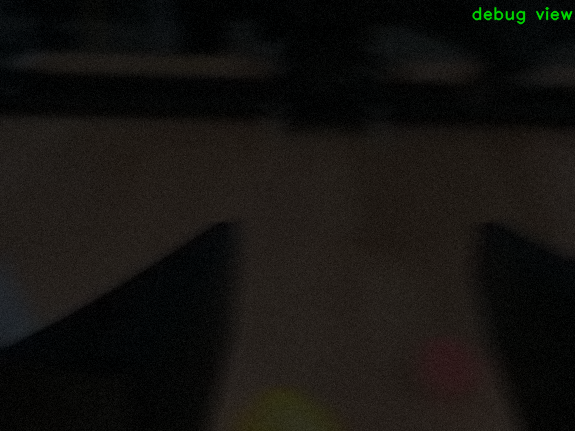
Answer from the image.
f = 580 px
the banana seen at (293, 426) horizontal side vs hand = left
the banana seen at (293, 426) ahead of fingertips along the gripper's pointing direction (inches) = 5
